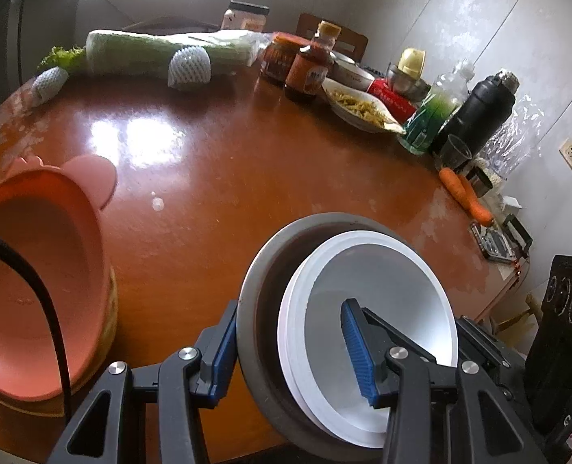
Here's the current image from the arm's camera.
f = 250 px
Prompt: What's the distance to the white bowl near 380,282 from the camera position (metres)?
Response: Roughly 0.142 metres.

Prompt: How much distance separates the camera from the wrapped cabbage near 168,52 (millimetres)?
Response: It's 266 millimetres away.

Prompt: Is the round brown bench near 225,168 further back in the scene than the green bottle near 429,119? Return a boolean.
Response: false

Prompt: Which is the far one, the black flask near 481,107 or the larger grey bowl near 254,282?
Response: It would be the black flask.

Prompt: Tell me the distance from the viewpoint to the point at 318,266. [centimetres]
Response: 10.8 centimetres or so.

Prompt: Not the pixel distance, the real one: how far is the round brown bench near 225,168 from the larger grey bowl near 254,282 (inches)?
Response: 6.3 inches or so.

